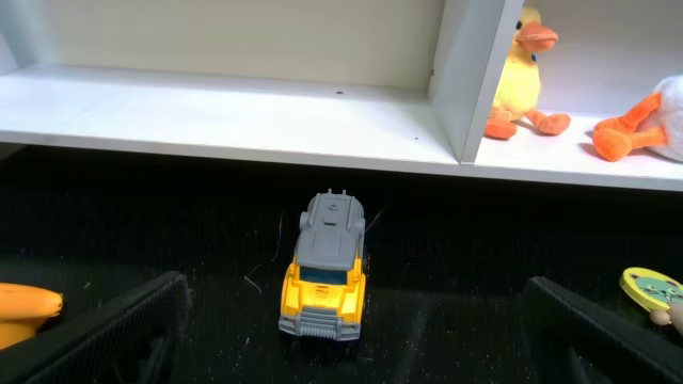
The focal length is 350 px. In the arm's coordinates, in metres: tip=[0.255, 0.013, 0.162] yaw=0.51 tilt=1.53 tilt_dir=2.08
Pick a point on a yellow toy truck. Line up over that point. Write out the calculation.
Yellow toy truck: at (323, 287)
Where the gripper would land: below the image
Error right in the image ~ -0.008 m
Error up in the image ~ 0.106 m
Image right, in the arm's axes = (cos(yaw), sin(yaw)) = (cos(0.51), sin(0.51)) = (0.873, 0.488)
Image up, in the arm's axes = (-sin(yaw), cos(yaw)) = (-0.488, 0.873)
Move = error right * image right + error up * image up = -0.008 * (0.873, 0.488) + 0.106 * (-0.488, 0.873) = (-0.059, 0.089) m
New position = tip + move = (0.255, 0.013) + (-0.059, 0.089) = (0.196, 0.102) m
Distance to move = sqrt((-0.059)**2 + 0.089**2) = 0.107 m
Lined up already (within 0.02 m)? 0.107 >= 0.02, so no
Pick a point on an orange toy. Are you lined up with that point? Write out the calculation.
Orange toy: at (29, 303)
Where the gripper would land: below the image
Error right in the image ~ -0.212 m
Error up in the image ~ 0.090 m
Image right, in the arm's axes = (cos(yaw), sin(yaw)) = (cos(0.51), sin(0.51)) = (0.873, 0.488)
Image up, in the arm's axes = (-sin(yaw), cos(yaw)) = (-0.488, 0.873)
Move = error right * image right + error up * image up = -0.212 * (0.873, 0.488) + 0.090 * (-0.488, 0.873) = (-0.229, -0.025) m
New position = tip + move = (0.255, 0.013) + (-0.229, -0.025) = (0.026, -0.012) m
Distance to move = sqrt((-0.229)**2 + (-0.025)**2) = 0.230 m
Lined up (within 0.02 m)? 0.230 >= 0.02, so no
